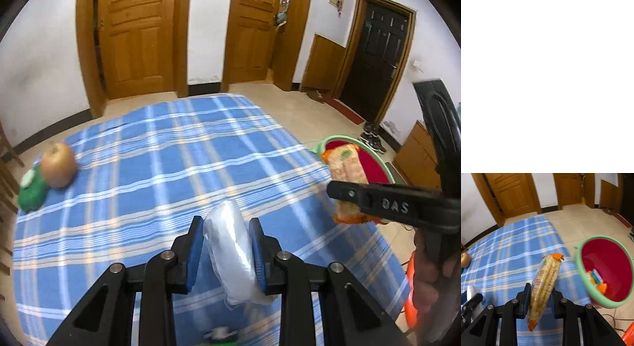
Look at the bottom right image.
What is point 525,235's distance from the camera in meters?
0.27

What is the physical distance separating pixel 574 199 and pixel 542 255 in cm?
217.8

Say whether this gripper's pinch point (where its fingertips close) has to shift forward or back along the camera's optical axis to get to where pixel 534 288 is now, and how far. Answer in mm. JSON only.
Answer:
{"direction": "back", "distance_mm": 38}

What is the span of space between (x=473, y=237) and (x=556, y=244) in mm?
2218

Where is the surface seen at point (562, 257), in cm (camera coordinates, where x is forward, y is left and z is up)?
(10.3, -1.9, 0.3)

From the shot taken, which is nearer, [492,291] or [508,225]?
[492,291]

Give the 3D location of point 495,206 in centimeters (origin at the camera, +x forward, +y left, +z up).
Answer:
(119.0, 104.4, 113.0)

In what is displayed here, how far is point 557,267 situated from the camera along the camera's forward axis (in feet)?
0.32

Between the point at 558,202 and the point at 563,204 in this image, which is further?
the point at 563,204

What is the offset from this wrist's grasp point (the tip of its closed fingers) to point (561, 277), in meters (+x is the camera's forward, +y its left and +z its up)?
(0.047, -0.041, 0.006)

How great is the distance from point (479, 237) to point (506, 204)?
100.3 cm

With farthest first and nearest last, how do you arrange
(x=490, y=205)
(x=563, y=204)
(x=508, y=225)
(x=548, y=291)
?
(x=563, y=204) > (x=490, y=205) > (x=508, y=225) > (x=548, y=291)

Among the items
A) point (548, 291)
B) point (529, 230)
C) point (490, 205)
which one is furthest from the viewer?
point (490, 205)

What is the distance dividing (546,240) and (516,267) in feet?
0.39

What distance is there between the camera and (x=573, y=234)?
1037 mm

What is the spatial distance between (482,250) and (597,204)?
2382 millimetres

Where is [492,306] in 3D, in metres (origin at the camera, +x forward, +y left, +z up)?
(0.057, 0.053, -0.045)

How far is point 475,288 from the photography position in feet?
0.35

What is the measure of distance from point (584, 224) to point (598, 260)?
3.519ft

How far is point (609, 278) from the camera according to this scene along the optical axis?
1.028 ft

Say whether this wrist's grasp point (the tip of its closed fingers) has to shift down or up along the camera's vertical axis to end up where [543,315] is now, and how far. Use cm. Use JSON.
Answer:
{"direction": "down", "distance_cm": 6.5}

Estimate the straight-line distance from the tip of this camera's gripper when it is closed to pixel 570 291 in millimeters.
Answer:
67

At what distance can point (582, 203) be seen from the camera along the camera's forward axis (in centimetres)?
170.3

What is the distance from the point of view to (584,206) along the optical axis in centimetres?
158.7

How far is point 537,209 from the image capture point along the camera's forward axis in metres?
1.43

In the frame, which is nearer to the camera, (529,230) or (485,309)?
(485,309)

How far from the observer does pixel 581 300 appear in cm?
13.9
